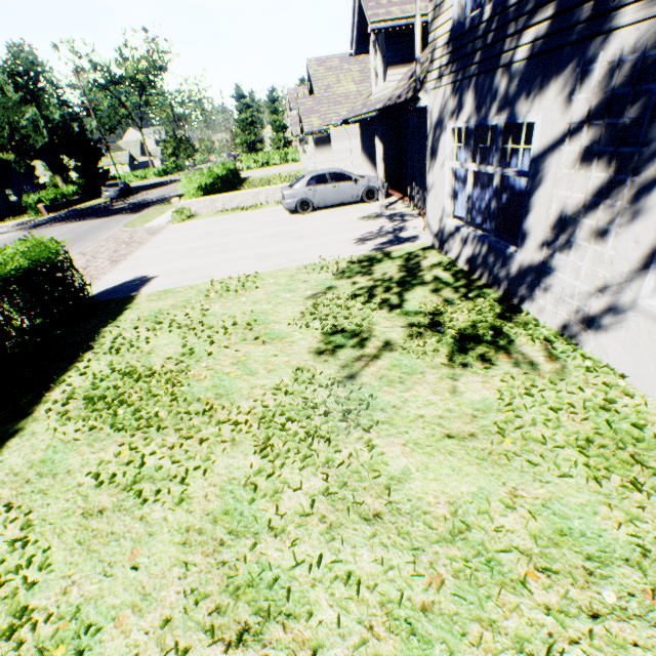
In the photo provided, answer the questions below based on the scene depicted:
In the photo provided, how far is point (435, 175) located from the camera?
314 inches

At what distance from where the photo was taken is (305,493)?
3.27 m

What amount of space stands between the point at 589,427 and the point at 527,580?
1.82 metres

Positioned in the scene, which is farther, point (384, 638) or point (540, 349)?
point (540, 349)

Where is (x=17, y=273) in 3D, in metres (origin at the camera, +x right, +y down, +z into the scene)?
(-6.07, -1.07, 6.42)

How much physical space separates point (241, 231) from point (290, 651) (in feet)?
44.4

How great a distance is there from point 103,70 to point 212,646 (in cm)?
7827

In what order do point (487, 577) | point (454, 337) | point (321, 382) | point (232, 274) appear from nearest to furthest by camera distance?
point (487, 577) → point (321, 382) → point (454, 337) → point (232, 274)

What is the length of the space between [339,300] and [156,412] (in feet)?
12.8

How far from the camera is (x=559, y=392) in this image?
3916 millimetres

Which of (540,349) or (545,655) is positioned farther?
(540,349)

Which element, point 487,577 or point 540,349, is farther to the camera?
point 540,349

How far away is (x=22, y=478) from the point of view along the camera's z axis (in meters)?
3.95

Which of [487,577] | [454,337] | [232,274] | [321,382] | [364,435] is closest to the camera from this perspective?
[487,577]

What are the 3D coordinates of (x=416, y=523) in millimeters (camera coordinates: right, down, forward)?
(780, 1718, 2887)

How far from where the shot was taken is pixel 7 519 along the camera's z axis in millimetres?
3484

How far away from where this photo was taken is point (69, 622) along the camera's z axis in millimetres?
2604

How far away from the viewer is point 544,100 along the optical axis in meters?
4.36

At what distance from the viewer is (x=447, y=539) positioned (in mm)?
2742

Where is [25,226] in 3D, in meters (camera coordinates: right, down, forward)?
(-23.74, -7.99, 25.70)

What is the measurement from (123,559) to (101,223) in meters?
24.1

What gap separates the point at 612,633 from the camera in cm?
214

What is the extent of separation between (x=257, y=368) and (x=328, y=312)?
1971mm
